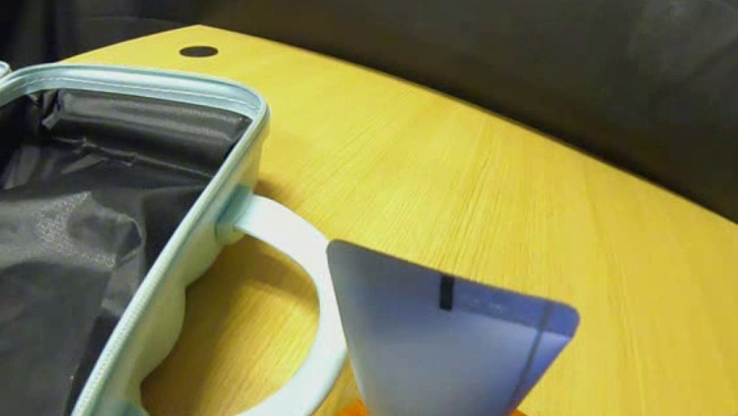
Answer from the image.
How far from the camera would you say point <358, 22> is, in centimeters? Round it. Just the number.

53

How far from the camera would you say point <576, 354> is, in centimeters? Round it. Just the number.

21

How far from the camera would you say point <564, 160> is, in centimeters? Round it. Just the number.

45

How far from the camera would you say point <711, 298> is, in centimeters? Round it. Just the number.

28

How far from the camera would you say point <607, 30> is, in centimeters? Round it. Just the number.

41

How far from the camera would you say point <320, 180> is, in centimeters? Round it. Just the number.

31

